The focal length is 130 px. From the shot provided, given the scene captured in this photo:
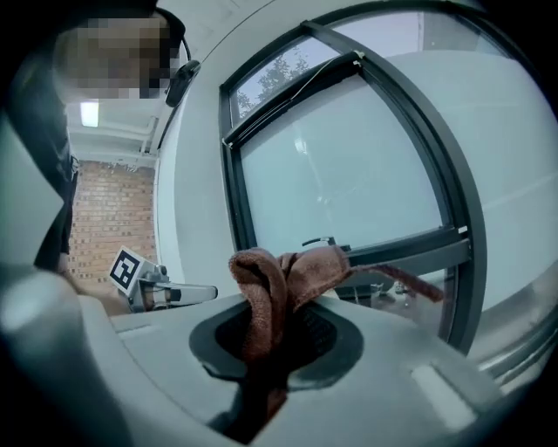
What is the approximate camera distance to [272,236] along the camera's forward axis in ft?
2.045

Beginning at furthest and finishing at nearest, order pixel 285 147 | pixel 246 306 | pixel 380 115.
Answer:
pixel 285 147 → pixel 380 115 → pixel 246 306

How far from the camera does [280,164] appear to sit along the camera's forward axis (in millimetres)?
589

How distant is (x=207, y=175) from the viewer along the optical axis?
611 millimetres

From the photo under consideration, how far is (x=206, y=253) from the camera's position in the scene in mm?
534

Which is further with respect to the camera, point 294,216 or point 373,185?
point 294,216

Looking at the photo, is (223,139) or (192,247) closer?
(192,247)

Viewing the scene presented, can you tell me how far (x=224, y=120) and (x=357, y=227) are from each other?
0.976m

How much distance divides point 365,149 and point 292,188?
0.326 metres

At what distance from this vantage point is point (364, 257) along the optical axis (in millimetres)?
362

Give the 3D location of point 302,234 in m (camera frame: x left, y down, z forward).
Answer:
(-0.091, 0.052, 0.540)

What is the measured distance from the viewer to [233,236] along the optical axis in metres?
0.638

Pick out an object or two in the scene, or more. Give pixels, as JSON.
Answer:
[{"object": "cloth", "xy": [281, 278]}, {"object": "glass", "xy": [349, 165]}, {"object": "window handle", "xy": [330, 240]}]

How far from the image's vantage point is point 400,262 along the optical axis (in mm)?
294

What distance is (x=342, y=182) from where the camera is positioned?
447 millimetres

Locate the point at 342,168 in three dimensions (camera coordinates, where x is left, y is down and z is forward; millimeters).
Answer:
(-230, -200, 444)

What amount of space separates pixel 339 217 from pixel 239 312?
46.1 cm

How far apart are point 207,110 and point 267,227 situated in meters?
0.887
